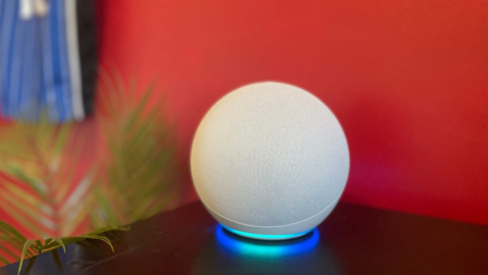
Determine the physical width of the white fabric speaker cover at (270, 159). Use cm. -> I'd estimate 14.1cm.
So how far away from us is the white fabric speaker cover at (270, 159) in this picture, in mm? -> Maybe 509mm.
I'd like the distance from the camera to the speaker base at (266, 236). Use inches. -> Somewhere near 21.8in.
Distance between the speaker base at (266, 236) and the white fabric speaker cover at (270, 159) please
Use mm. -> Approximately 86mm.
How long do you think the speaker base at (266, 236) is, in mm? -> Around 86mm long.
